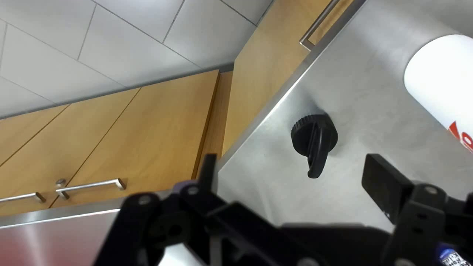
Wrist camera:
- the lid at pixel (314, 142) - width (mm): 65
